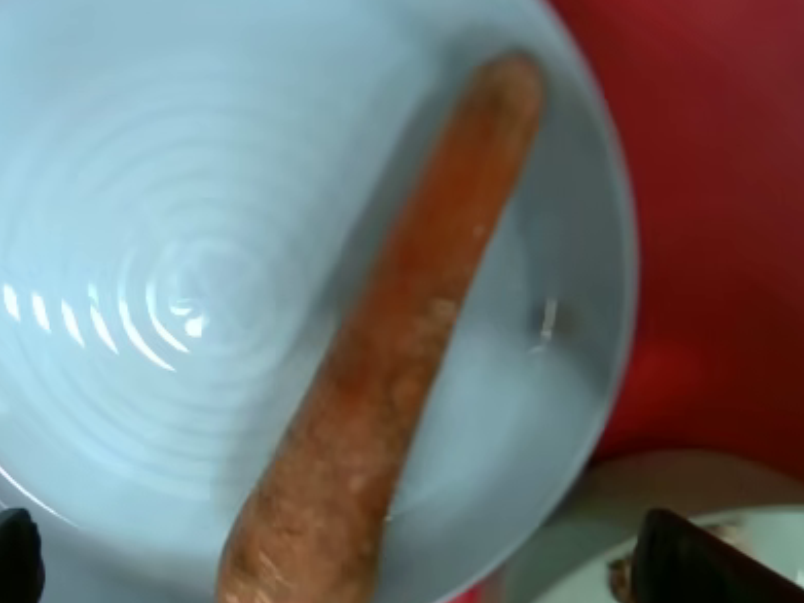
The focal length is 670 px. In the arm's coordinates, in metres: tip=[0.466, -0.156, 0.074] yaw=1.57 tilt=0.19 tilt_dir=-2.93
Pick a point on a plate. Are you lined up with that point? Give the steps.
Plate: pixel (110, 120)
Spot straight below the gripper: (348, 410)
Offset right in the image: about -0.055 m
Offset up in the image: about 0.058 m
Image right, in the arm's axes = (cos(yaw), sin(yaw)) = (cos(1.57), sin(1.57)) = (0.001, 1.000)
Image up, in the arm's axes = (-sin(yaw), cos(yaw)) = (-1.000, 0.001)
Move = offset right * image right + offset up * image up = -0.055 * (0.001, 1.000) + 0.058 * (-1.000, 0.001) = (-0.058, -0.055) m
New position = tip + move = (0.466, -0.156) + (-0.058, -0.055) = (0.408, -0.211) m
Distance to move = sqrt((-0.058)^2 + (-0.055)^2) = 0.080 m
Lined up (within 0.02 m)? 0.080 >= 0.02, so no
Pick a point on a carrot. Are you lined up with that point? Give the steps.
Carrot: pixel (297, 571)
Spot straight below the gripper: (348, 410)
Offset right in the image: about -0.010 m
Offset up in the image: about -0.033 m
Image right, in the arm's axes = (cos(yaw), sin(yaw)) = (cos(1.57), sin(1.57)) = (0.001, 1.000)
Image up, in the arm's axes = (-sin(yaw), cos(yaw)) = (-1.000, 0.001)
Move = offset right * image right + offset up * image up = -0.010 * (0.001, 1.000) + (-0.033) * (-1.000, 0.001) = (0.033, -0.010) m
New position = tip + move = (0.466, -0.156) + (0.033, -0.010) = (0.499, -0.166) m
Distance to move = sqrt(0.033^2 + (-0.010)^2) = 0.034 m
Lined up (within 0.02 m)? 0.034 >= 0.02, so no
